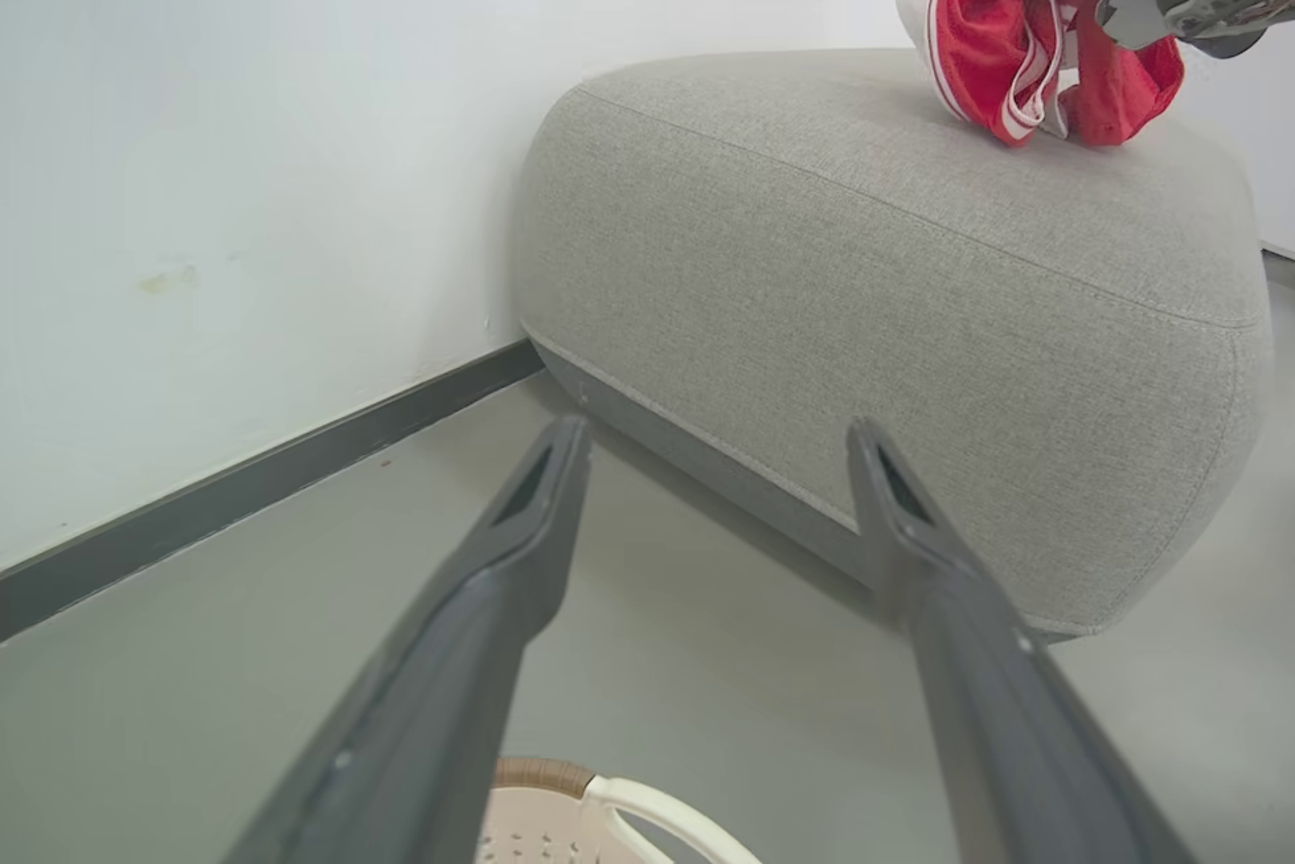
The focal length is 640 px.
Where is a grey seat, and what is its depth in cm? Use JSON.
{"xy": [894, 282], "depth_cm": 38.8}
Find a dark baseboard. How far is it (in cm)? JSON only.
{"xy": [195, 520], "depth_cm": 46.7}
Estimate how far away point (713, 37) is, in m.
0.691
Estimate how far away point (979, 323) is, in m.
0.370
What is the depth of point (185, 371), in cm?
41.9
